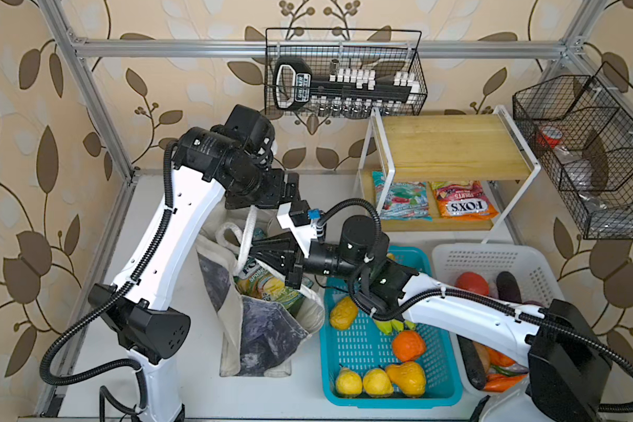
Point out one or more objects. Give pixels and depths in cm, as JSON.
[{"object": "black tool set in basket", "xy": [347, 93], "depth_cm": 85.2}, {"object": "red Fox's candy bag", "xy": [456, 199], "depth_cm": 91.4}, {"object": "red tomato", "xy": [472, 280], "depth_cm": 93.6}, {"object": "yellow pear", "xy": [410, 377], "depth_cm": 78.1}, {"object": "white wire shelf rack", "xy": [423, 168], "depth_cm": 77.6}, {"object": "orange fruit", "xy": [408, 346], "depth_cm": 82.1}]
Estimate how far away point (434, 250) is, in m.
0.928
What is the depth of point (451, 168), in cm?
77.4
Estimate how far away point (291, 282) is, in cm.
63.7
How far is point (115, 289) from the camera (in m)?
0.470
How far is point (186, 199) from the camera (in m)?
0.488
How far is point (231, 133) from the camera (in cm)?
56.6
